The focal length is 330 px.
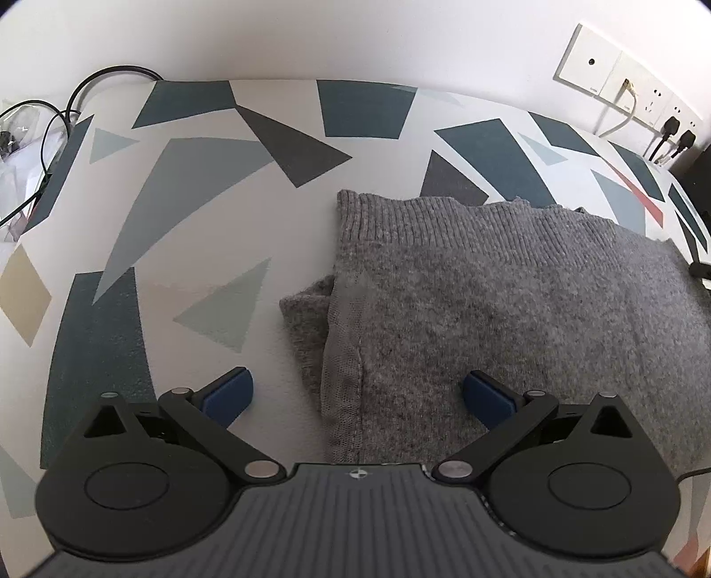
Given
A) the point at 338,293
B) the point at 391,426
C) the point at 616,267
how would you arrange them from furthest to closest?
the point at 616,267 > the point at 338,293 > the point at 391,426

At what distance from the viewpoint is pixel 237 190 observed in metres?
0.209

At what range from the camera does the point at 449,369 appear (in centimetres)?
15.4

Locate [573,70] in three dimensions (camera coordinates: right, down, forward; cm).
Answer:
(28.0, -28.8, 28.3)

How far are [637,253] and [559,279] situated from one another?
0.132 meters

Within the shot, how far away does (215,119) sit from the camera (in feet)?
0.816

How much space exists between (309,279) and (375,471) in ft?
0.437

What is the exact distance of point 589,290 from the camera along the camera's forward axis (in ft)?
0.612

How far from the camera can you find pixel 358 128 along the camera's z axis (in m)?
0.259

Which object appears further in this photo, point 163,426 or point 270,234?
point 270,234

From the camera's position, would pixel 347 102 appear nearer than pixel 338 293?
No

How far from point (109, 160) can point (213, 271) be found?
178mm

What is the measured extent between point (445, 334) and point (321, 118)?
8.37 inches

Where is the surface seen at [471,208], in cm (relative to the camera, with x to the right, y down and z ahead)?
(7.8, -5.8, 21.1)

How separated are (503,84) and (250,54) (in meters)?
0.297

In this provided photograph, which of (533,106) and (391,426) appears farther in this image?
(533,106)

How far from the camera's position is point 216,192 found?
208 mm

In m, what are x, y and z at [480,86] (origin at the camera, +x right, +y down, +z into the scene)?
(0.150, -0.250, 0.324)

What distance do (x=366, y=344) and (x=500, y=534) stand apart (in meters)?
0.118

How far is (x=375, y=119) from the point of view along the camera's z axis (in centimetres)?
27.0

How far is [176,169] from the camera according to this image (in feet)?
0.709

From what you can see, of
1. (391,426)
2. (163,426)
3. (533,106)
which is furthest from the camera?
(533,106)

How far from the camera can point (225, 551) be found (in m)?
0.037
